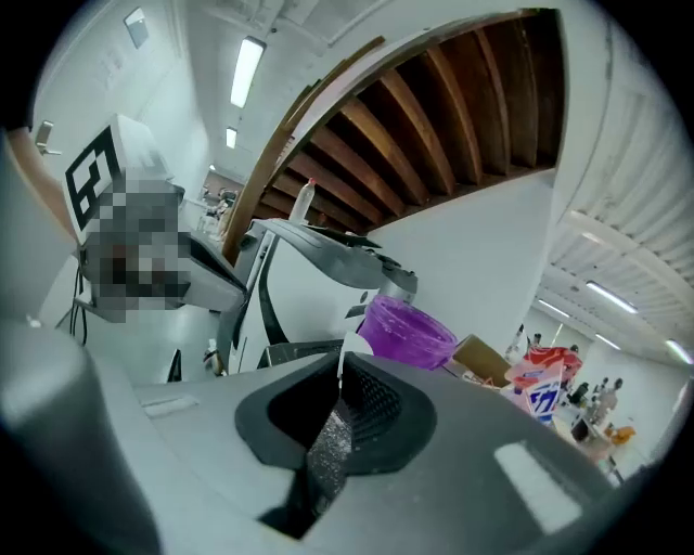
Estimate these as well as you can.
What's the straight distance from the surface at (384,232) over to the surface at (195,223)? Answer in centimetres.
approx 408.9 cm
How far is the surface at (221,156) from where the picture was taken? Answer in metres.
The depth is 3.088 m.
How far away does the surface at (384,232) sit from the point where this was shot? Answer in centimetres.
Estimated at 176.7 cm.
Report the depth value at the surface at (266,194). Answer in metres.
About 1.359 m.
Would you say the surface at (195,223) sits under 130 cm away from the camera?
No
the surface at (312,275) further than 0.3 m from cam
Yes
